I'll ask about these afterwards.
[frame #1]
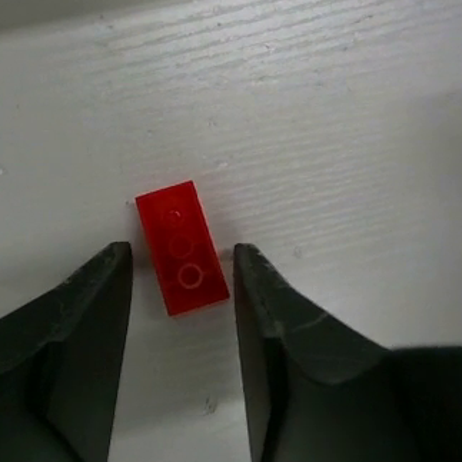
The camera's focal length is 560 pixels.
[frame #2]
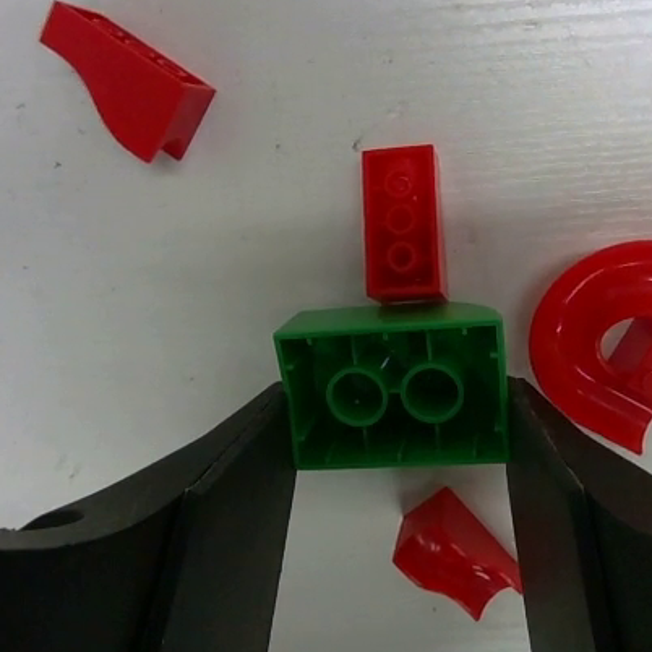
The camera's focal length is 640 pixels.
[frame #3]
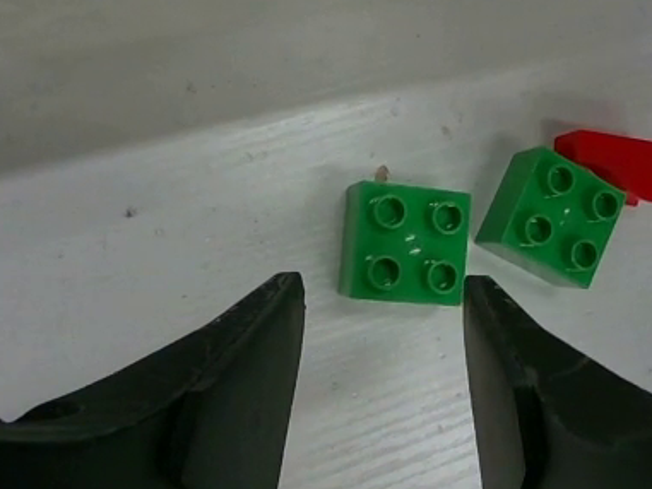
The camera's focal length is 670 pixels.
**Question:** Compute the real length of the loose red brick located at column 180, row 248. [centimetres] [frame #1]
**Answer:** 3.4 centimetres

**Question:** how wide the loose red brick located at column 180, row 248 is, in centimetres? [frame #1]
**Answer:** 1.7 centimetres

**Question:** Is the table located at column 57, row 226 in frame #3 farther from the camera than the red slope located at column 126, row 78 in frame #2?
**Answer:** yes

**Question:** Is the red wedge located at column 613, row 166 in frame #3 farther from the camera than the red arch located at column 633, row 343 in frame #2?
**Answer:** yes

